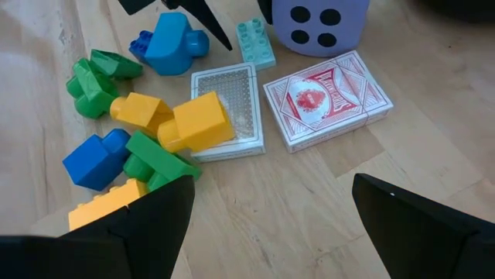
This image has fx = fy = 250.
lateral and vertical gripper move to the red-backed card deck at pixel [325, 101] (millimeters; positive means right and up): (54, 13)
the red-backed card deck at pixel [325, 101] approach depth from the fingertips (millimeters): 116
